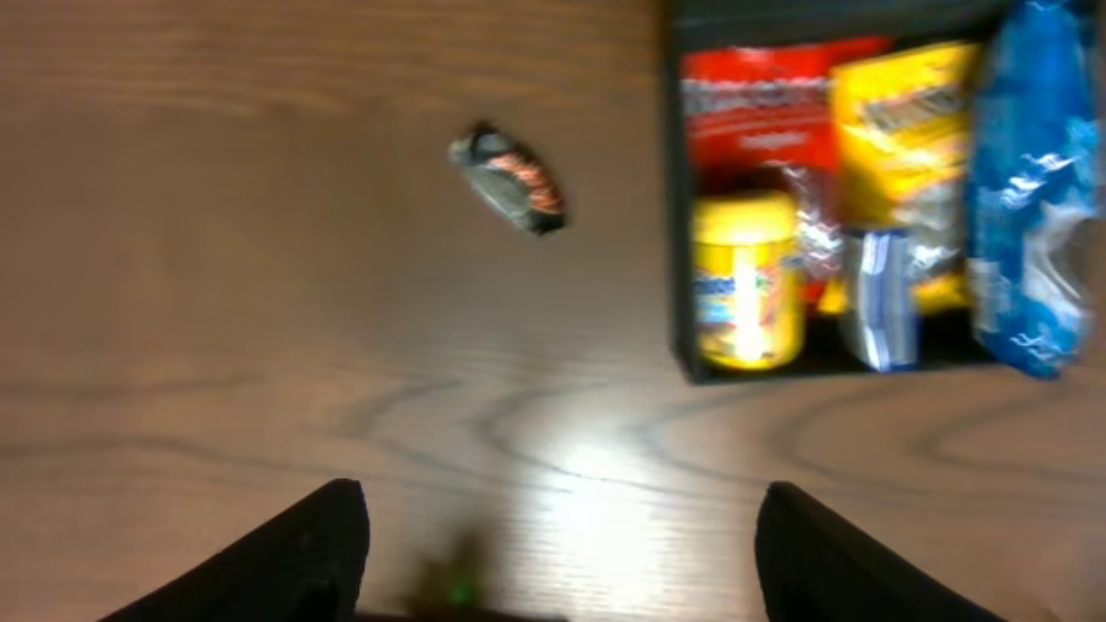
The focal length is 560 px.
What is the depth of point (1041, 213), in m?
0.261
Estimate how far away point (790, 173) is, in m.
0.310
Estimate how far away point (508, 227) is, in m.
0.371
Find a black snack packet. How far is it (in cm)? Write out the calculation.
Position in the image: (508, 175)
Endpoints: (467, 135), (559, 227)
Size in the image = √((559 − 467)² + (227 − 135)²) = 130 px
Physical size ≈ 8.0 cm
Distance = focal length × physical size ÷ size in the image = 560 × 8.0 ÷ 130 = 34.5 cm
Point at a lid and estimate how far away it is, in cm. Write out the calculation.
Position in the image: (750, 216)
Endpoints: (697, 222), (795, 213)
Size in the image = √((795 − 697)² + (222 − 213)²) = 98 px
Physical size ≈ 4.8 cm
Distance = focal length × physical size ÷ size in the image = 560 × 4.8 ÷ 98 = 27.4 cm
